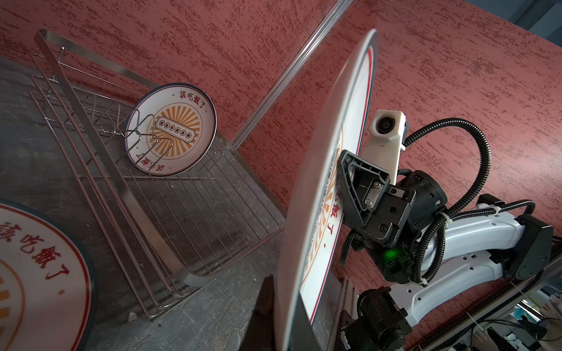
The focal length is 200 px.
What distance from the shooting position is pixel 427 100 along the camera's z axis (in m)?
0.694

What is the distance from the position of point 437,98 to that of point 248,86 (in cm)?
68.9

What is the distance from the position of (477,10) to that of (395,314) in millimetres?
921

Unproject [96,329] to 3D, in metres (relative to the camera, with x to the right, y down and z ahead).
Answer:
(-0.176, 0.140, 0.190)

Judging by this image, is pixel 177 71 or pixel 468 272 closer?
pixel 468 272

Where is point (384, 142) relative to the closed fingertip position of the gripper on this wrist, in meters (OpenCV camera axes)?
(0.131, -0.088, 0.149)

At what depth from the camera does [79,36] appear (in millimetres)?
400

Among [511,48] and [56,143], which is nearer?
[56,143]

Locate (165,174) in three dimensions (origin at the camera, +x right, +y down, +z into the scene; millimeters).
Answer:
(-197, 0, 344)

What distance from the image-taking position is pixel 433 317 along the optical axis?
63.7 centimetres

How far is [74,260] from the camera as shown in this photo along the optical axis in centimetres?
18.9

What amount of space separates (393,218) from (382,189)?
29 mm

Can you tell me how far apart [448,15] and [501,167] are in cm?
51.2

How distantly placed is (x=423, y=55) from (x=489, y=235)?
0.647 meters

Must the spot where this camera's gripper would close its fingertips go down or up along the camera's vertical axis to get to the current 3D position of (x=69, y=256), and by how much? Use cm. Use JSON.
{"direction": "down", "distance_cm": 2.2}

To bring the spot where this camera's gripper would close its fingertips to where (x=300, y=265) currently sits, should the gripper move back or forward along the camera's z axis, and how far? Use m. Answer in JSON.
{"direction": "back", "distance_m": 0.031}

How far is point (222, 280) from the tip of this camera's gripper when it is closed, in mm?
288

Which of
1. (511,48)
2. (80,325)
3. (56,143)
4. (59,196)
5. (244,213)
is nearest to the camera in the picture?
(80,325)

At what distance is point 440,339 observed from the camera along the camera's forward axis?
1.981 feet

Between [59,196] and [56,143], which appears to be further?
[56,143]

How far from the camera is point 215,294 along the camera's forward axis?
30.9 centimetres

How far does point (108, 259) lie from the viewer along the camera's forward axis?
0.239 metres

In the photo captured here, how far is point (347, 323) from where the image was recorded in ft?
1.700

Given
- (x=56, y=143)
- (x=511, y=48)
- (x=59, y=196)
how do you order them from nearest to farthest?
(x=59, y=196) → (x=56, y=143) → (x=511, y=48)

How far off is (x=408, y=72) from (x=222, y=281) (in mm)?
865

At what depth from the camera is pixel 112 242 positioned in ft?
0.830

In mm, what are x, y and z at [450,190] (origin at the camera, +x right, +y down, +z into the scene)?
(570, 51, 652)
